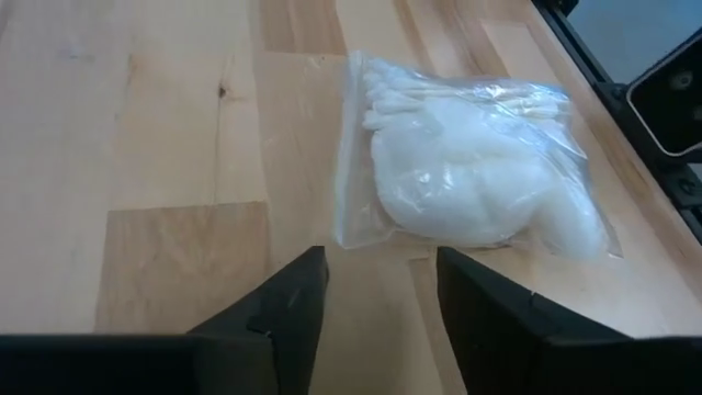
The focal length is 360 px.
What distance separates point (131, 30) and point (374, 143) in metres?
0.112

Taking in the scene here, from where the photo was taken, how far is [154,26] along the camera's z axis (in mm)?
147

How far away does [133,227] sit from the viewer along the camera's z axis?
0.348 feet

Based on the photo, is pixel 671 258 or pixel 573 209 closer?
pixel 573 209

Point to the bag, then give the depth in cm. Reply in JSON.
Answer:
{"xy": [474, 182], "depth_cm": 10.6}

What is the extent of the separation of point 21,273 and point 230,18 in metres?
0.126

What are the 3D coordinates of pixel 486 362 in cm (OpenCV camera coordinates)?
(2.8, 3.4, 7.5)

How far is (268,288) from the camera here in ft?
0.246

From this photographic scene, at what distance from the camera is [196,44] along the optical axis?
0.482 feet

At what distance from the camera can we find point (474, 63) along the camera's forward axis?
183 mm

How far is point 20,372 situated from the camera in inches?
1.36

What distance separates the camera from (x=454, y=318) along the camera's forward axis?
0.090m

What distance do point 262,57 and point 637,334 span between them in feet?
0.593

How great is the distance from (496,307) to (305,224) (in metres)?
0.067

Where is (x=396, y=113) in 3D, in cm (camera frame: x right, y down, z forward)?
(1.5, -3.0, 12.3)

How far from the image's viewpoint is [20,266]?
0.095 m

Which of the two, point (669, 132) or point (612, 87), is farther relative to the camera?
point (612, 87)

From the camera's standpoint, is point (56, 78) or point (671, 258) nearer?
point (56, 78)
